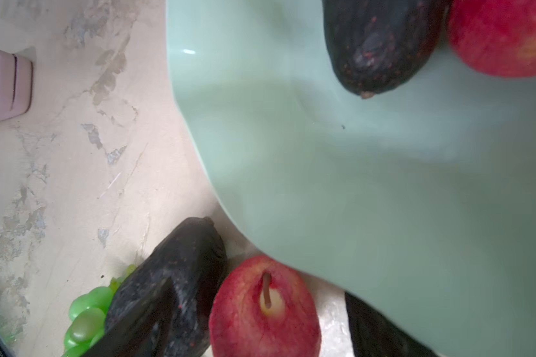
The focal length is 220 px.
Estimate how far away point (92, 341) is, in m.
0.133
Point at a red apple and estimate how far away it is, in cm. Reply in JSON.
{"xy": [264, 321], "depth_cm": 9.4}
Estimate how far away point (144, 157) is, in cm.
19.1
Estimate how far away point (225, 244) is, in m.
0.155
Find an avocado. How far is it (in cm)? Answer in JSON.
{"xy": [383, 13], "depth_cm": 8.2}
